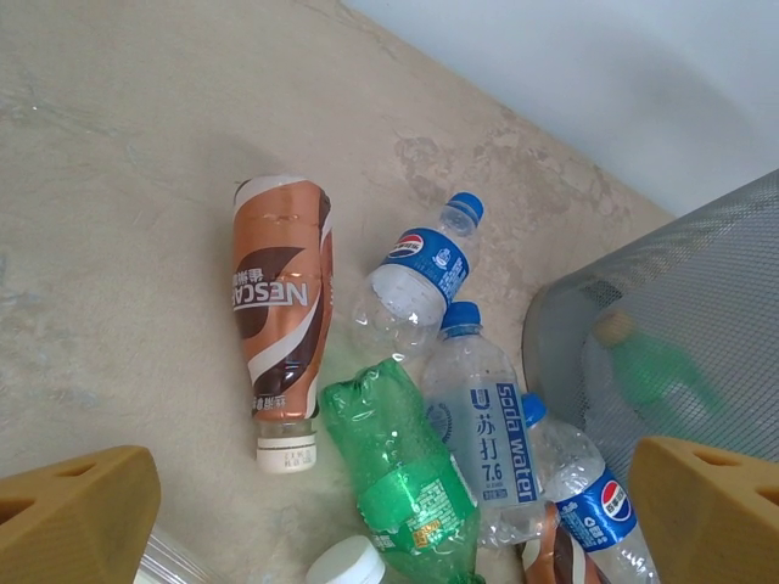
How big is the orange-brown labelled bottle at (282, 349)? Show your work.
True size: about 16.0 cm
Endpoints: (282, 177), (282, 472)
Apparent size = 472 - 177 = 295 px
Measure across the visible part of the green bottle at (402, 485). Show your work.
True size: about 5.9 cm
Endpoints: (358, 505), (453, 463)
Apparent size = sqrt((453 - 358)^2 + (505 - 463)^2) = 104 px
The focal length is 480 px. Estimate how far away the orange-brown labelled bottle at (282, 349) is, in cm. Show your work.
Distance from the camera = focal length * true size / apparent size = 480 * 16.0 / 295 = 26.0 cm
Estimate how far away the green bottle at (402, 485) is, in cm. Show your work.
Distance from the camera = focal length * true size / apparent size = 480 * 5.9 / 104 = 27.2 cm
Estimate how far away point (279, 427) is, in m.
0.254
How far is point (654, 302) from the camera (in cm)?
33.9
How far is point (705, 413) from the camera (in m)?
0.295
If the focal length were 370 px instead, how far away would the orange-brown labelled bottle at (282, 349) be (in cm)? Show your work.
Distance from the camera = focal length * true size / apparent size = 370 * 16.0 / 295 = 20.1 cm
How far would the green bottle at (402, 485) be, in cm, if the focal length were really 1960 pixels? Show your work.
Distance from the camera = focal length * true size / apparent size = 1960 * 5.9 / 104 = 111.2 cm
